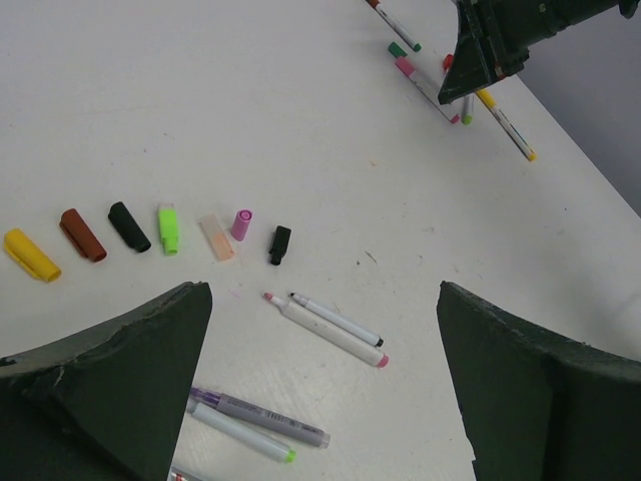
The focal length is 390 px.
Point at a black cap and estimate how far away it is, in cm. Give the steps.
Pixel: (121, 219)
Edge pixels: (112, 206), (143, 250)
Size in the image = √((143 - 112)² + (250 - 206)²) = 54 px
True size ≈ 4.2 cm
Distance = focal length · true size / size in the image = 390 · 4.2 / 54 = 30.3 cm
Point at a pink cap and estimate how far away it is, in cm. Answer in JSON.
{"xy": [243, 215], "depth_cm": 30.6}
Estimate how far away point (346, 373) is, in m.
0.304
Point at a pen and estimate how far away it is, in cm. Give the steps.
Pixel: (310, 305)
Edge pixels: (291, 292), (382, 344)
Size in the image = √((382 - 291)² + (344 - 292)²) = 105 px
True size ≈ 8.6 cm
Distance = focal length · true size / size in the image = 390 · 8.6 / 105 = 31.9 cm
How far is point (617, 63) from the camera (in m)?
0.593
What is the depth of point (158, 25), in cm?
41.6
